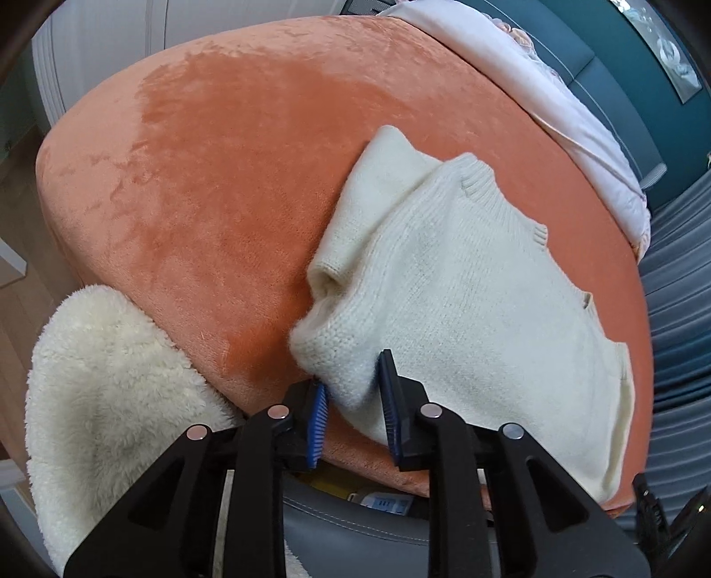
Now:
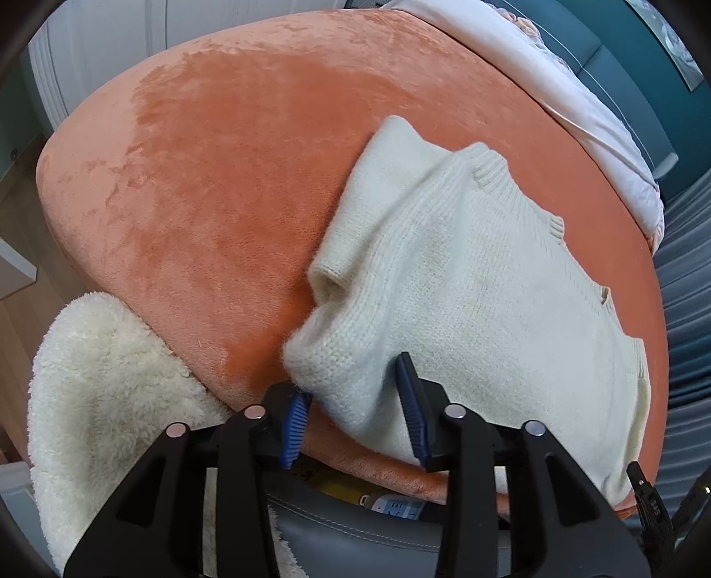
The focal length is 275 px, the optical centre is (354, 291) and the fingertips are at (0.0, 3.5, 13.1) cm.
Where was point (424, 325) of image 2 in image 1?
[414, 321]
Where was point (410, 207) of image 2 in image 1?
[404, 213]
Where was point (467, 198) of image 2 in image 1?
[455, 206]
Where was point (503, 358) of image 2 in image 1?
[487, 354]
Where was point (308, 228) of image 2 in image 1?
[306, 229]
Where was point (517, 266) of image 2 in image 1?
[501, 269]
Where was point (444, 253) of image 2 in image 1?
[432, 256]
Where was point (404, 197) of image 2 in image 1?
[397, 203]
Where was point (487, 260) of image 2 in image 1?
[472, 263]
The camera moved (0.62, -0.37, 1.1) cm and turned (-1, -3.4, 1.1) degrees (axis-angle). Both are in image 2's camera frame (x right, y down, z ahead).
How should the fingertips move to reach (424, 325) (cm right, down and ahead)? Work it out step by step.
In image 1: (414, 321)
Lens distortion: small
With the camera's turn undone = (414, 321) rotated by (1, 3.4, -1.1) degrees = (432, 315)
Parallax in y = 315 - 325 = -10 px
Pixels from centre = 315 - 291 = 24 px
Depth = (focal length × move down - pixels from centre × move ahead) / parallax = (275 × (-0.37) - 24 × 1.1) / (-10) = (-101.75 - 26.4) / (-10) = -128.15 / (-10) = 12.8 cm
Right of the camera = (x - centre x) × depth / focal length = (424 - 354) × 12.8 / 275 = 3.3 cm
Down from the camera = (y - centre y) × depth / focal length = (325 - 291) × 12.8 / 275 = 1.6 cm
Offset = (right, down, depth) - fingertips = (3.3, 1.6, 12.8) - (0.0, 3.5, 13.1) = (3.3, -1.9, -0.3) cm
Would closing now pinch that exact spot? no
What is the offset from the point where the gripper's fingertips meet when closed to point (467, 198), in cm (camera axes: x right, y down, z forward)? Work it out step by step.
In image 1: (455, 206)
Lens distortion: too large to triangulate
Depth ≈ 17.9 cm
Right of the camera ≈ 8.2 cm
Down from the camera ≈ -6.7 cm
Offset = (right, down, depth) - fingertips = (8.2, -6.7, 17.9) - (0.0, 3.5, 13.1) = (8.2, -10.2, 4.8) cm
Would closing now pinch that exact spot? no
